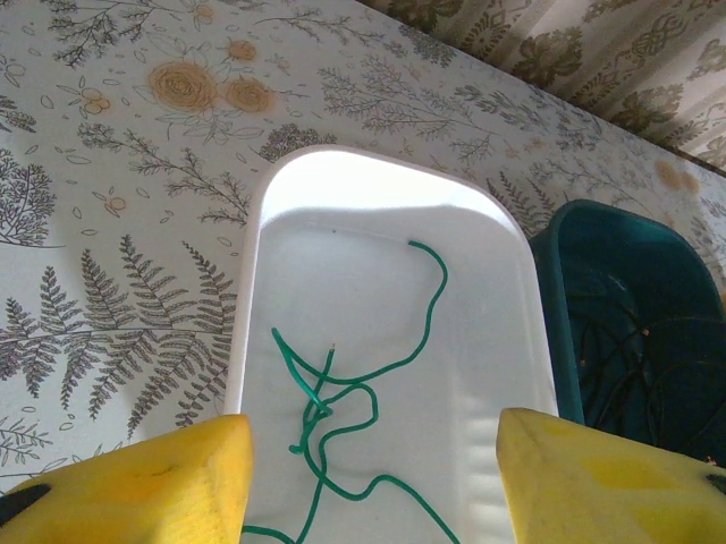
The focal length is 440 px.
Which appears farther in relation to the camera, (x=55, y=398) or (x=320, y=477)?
(x=320, y=477)

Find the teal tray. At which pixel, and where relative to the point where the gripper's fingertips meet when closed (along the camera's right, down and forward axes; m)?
(547,295), offset (0.106, -0.021, 0.168)

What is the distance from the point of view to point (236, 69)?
30.1 centimetres

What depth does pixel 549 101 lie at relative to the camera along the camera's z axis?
445mm

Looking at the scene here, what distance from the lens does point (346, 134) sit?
320 mm

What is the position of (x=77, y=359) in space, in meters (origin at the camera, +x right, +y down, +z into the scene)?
(-0.135, 0.041, 0.205)

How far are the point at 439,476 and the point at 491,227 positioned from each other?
149mm

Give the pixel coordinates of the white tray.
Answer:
[255, 283]

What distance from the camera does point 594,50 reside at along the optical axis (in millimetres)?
420

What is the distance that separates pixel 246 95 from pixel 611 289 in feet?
1.064

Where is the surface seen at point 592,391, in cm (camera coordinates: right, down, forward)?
(16.6, 8.7, 32.3)

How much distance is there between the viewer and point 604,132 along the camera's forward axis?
18.36 inches

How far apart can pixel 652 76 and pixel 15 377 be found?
0.565m

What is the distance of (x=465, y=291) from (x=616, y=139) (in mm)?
315

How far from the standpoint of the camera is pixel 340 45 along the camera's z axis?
1.151 feet

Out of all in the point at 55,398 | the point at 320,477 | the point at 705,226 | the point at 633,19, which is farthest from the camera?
the point at 705,226

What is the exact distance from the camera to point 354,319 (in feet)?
0.877

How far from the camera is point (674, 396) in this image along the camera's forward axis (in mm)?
330

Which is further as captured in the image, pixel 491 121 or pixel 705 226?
pixel 705 226

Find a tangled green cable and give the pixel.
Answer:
(320, 406)

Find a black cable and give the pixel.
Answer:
(618, 351)
